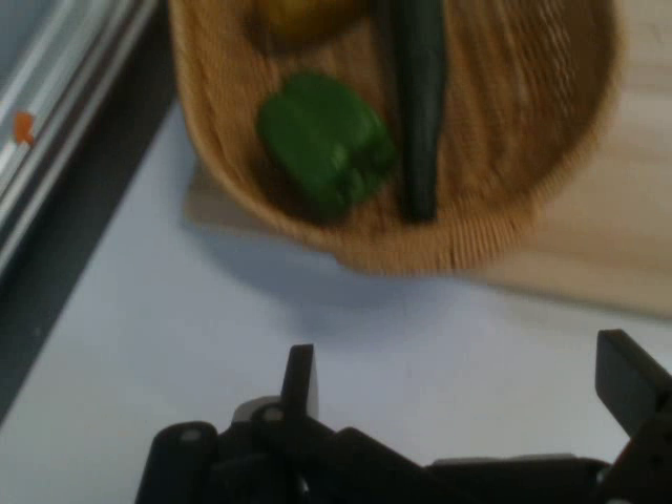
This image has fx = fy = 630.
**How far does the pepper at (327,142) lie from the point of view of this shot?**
about 372 mm

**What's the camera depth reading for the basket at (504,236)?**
about 346 mm

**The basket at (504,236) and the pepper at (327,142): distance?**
about 115 mm

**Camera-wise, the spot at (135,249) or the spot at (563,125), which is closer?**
the spot at (563,125)

